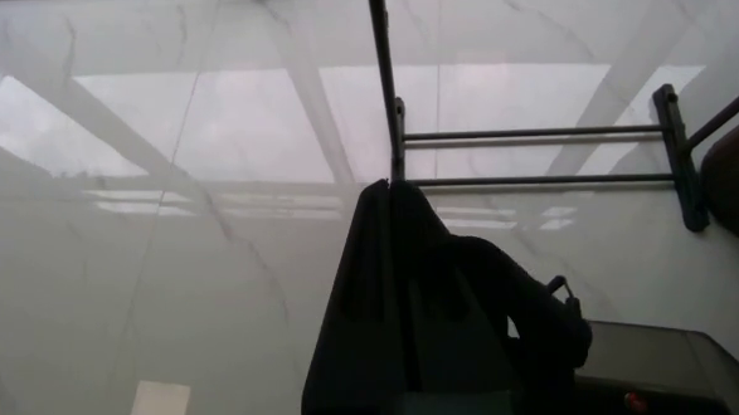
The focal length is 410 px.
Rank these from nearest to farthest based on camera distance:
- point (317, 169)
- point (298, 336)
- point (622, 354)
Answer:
point (622, 354) → point (298, 336) → point (317, 169)

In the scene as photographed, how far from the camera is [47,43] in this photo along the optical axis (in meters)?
1.403

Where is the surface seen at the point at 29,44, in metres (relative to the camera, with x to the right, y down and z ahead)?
(-1.212, -0.582, 1.407)

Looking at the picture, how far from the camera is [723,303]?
0.950 meters

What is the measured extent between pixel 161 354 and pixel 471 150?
0.942 metres

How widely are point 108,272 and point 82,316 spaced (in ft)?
0.397

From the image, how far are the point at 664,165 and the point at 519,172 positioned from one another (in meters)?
0.357

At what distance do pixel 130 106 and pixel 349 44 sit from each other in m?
0.719

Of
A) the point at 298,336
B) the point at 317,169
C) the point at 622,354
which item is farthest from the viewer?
the point at 317,169

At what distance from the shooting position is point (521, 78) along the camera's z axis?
1203 millimetres

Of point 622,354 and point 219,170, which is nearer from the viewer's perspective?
point 622,354

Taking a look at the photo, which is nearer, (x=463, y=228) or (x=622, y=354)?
(x=622, y=354)

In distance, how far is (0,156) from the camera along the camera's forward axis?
4.000 ft

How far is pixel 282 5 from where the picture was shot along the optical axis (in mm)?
1377

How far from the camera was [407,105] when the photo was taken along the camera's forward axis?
1205 mm

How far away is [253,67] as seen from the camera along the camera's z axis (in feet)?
4.234

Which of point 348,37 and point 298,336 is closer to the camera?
point 298,336

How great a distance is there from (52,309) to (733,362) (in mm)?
1436

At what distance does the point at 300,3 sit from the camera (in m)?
1.375

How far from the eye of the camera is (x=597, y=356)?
69.7 centimetres

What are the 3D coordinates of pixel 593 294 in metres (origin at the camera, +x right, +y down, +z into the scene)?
(0.520, 0.204, 0.977)

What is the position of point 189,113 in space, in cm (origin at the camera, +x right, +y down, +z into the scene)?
(-55.4, -28.8, 123.9)

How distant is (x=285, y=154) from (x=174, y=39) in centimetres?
62.7
